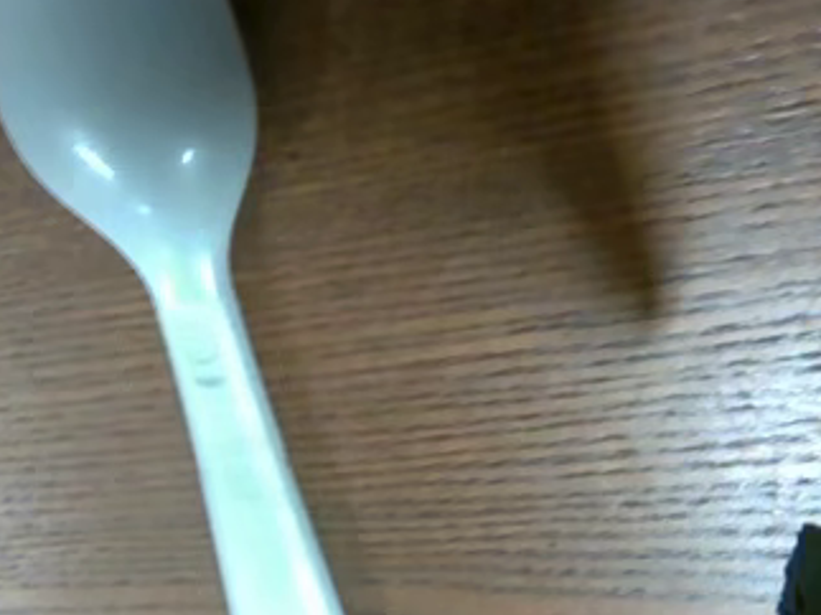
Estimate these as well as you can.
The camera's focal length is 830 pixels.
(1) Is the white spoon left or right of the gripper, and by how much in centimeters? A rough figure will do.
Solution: left: 3
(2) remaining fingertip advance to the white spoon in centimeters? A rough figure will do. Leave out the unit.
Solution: 2
